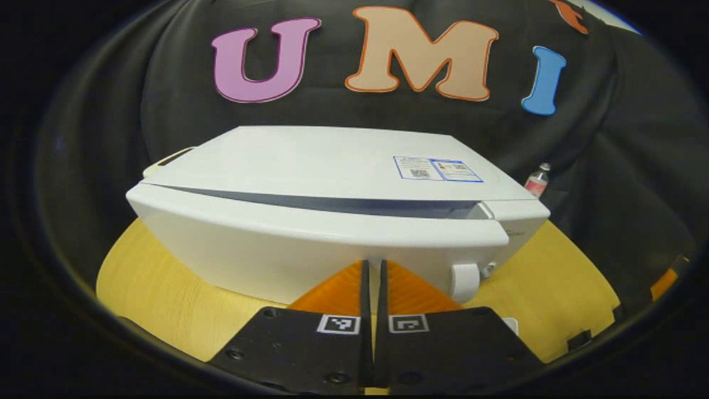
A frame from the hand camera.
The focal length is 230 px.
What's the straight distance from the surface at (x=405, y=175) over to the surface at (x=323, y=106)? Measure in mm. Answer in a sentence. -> The straight-line distance between the surface at (x=405, y=175) and the surface at (x=323, y=106) is 382mm.
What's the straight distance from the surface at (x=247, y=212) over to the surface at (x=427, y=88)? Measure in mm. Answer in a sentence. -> The straight-line distance between the surface at (x=247, y=212) and the surface at (x=427, y=88) is 497mm.
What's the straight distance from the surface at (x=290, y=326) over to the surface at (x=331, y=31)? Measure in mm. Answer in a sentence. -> The straight-line distance between the surface at (x=290, y=326) and the surface at (x=331, y=31) is 578mm.
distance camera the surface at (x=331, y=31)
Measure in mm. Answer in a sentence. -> The surface at (x=331, y=31) sits 382mm from the camera.
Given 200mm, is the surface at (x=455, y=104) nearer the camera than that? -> No
